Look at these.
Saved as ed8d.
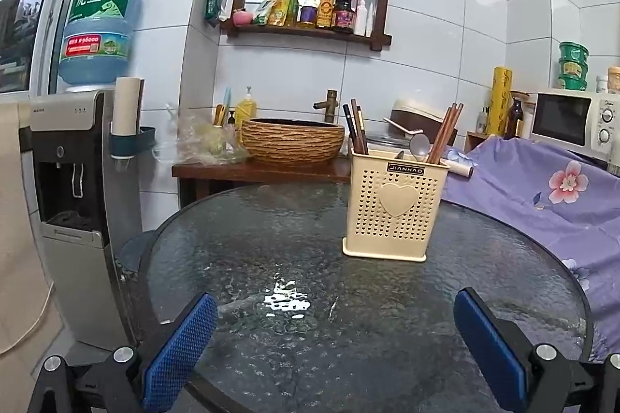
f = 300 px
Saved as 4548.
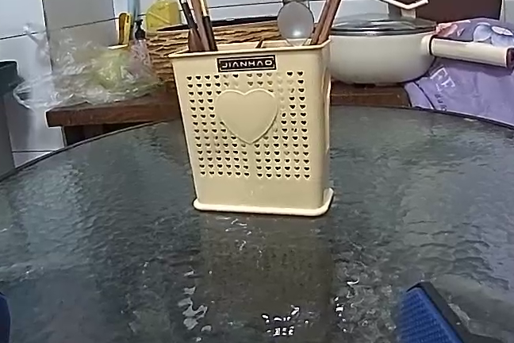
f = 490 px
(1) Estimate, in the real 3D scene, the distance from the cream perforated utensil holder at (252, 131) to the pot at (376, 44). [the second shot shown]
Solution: Around 0.576 m, point to point.
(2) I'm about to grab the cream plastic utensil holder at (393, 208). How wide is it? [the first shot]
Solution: Something like 0.133 m.
